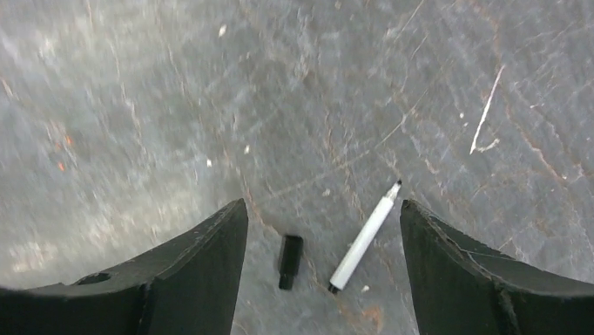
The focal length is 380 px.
Operator: Tell me the sideways distance I'd have to cover to line up with the white pen located at x=344, y=270.
Robot: Roughly 0.012 metres right.
Operator: my fingertips and the short dark pen cap located at x=293, y=244: how far apart?
Robot: 0.094 metres in a straight line.
Operator: Depth reading at the white pen located at x=344, y=270?
Robot: Looks like 0.245 metres.
